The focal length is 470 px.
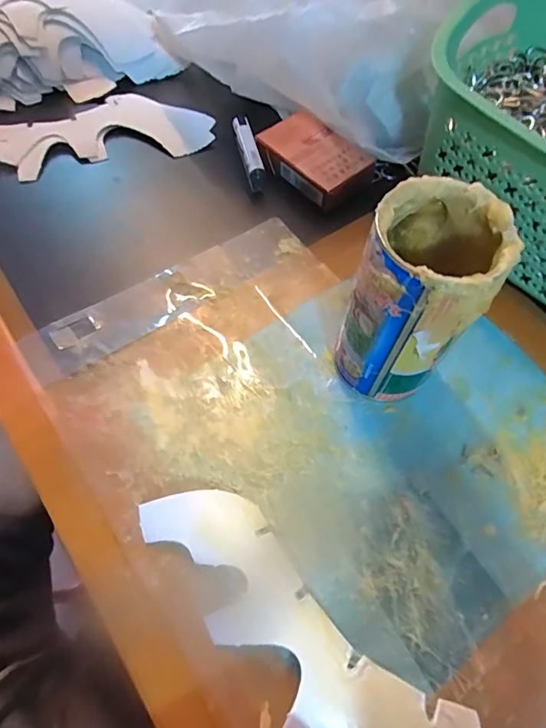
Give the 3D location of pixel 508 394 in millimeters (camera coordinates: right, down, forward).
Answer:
(156, 20, 313)

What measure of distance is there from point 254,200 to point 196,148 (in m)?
0.08

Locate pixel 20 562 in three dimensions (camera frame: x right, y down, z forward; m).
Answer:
(-0.195, 0.153, 0.365)

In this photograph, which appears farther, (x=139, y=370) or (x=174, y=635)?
(x=139, y=370)

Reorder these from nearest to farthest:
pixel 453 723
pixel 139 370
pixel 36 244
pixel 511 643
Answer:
pixel 453 723 < pixel 511 643 < pixel 139 370 < pixel 36 244

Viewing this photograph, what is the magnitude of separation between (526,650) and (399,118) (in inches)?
14.62

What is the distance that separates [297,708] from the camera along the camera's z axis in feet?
0.71

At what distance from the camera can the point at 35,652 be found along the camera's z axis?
15.10 inches

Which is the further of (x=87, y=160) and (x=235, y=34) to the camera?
(x=87, y=160)

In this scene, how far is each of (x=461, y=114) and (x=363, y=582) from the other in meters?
0.29

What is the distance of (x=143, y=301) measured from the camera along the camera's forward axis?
0.34 m

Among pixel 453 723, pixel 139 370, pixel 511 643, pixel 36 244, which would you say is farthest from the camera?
pixel 36 244

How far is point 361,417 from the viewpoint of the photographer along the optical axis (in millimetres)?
301

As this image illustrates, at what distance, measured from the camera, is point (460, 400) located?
0.31 meters

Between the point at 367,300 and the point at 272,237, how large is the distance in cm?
15.8

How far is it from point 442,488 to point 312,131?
306 millimetres

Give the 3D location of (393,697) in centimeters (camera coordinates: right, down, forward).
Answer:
(5.7, 15.7, 22.1)

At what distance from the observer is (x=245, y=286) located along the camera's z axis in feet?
1.15

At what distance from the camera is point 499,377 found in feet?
1.04

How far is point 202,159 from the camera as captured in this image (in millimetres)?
420

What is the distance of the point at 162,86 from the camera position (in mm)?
474

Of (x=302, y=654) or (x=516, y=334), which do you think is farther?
(x=516, y=334)

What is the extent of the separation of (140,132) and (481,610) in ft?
1.46
